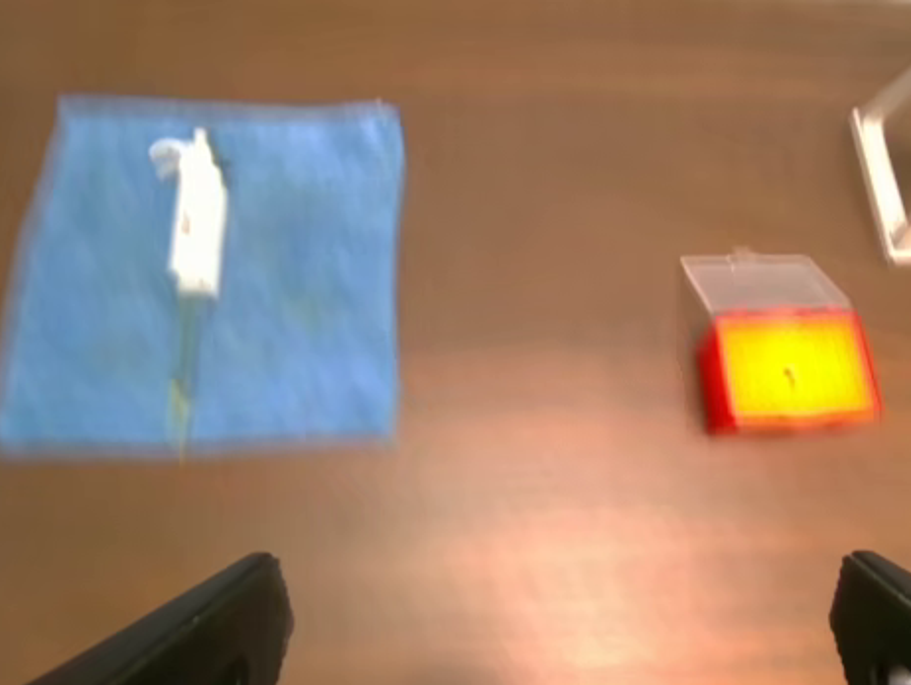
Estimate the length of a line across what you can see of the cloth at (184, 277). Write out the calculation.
Actual size ≈ 29.8 cm
Endpoints: (17, 274), (394, 282)
Size in the image = √((394 - 17)² + (282 - 274)²) = 377 px
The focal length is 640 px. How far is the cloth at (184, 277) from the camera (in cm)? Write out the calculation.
Distance = focal length · actual size / size in the image = 640 · 29.8 / 377 = 50.6 cm
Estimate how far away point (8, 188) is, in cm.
53.3
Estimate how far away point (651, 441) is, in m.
0.53
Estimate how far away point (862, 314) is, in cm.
59.7
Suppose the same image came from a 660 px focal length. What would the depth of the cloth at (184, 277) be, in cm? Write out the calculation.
Distance = focal length · actual size / size in the image = 660 · 29.8 / 377 = 52.2 cm
